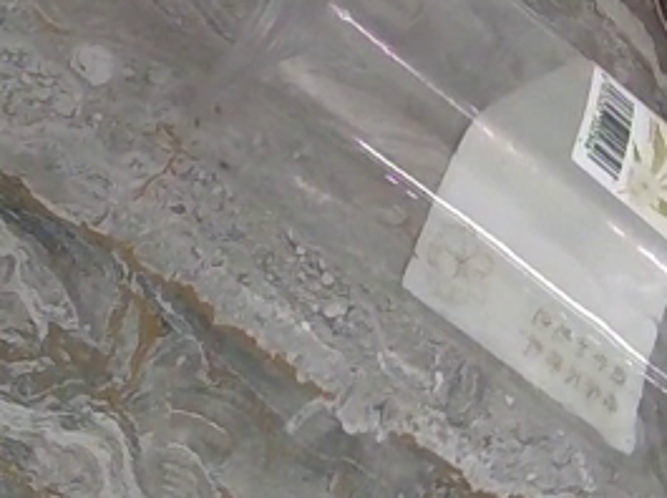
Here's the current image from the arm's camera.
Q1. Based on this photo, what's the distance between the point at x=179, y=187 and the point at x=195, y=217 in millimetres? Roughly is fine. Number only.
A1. 8

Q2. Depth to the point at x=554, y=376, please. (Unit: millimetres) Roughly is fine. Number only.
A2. 274

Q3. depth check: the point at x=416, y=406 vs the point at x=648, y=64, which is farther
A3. point at x=648, y=64

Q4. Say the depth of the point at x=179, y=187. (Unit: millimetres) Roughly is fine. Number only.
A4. 230

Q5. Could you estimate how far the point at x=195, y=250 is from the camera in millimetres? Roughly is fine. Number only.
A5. 229

